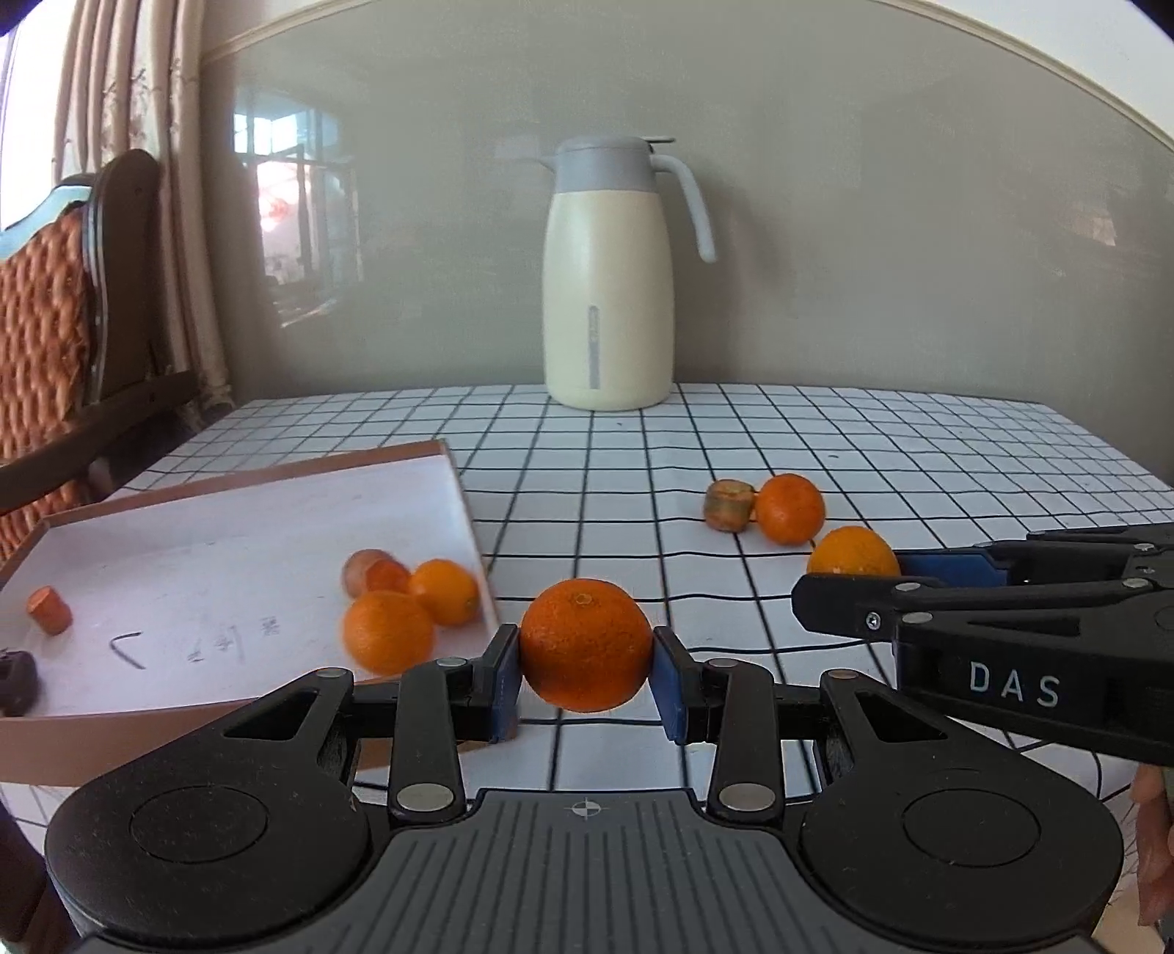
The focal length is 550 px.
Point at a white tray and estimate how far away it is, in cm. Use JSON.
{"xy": [205, 594], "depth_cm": 26.5}
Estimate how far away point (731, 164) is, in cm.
52.6
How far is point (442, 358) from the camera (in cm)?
65.0
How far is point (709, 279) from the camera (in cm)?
59.1
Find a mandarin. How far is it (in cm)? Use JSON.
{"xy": [585, 643], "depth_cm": 13.1}
